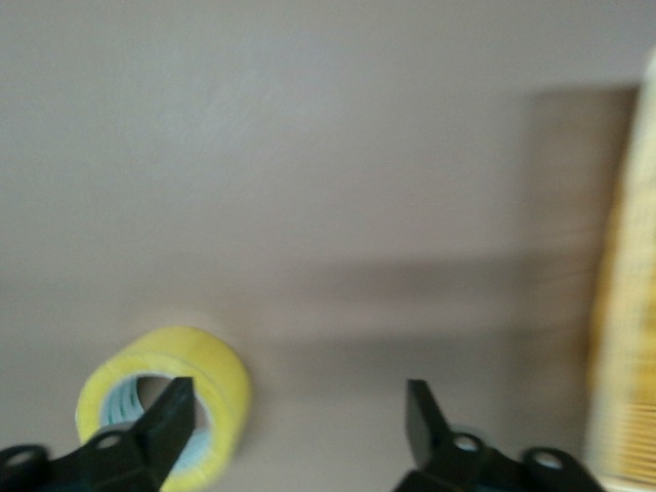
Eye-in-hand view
Before approaching the roll @ (224,392), the arm must first move 5.9 centimetres to the left and 4.8 centimetres down.
The approach-axis offset between the TCP and the roll @ (224,392) is 9.5 centimetres.
